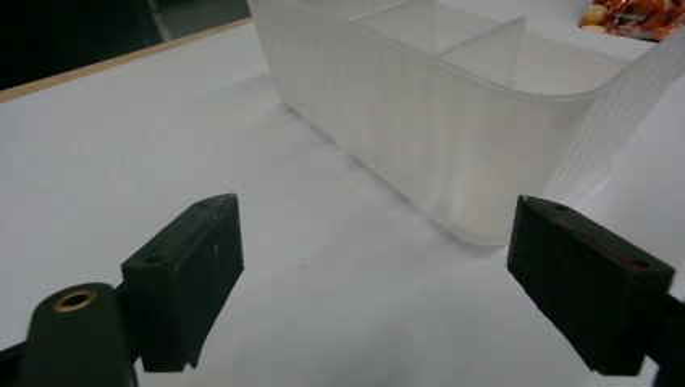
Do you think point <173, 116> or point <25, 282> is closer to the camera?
point <25, 282>
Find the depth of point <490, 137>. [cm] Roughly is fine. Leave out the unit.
13
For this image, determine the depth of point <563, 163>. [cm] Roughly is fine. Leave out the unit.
13
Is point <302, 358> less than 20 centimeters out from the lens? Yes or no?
yes
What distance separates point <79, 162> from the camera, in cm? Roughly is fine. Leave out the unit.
26
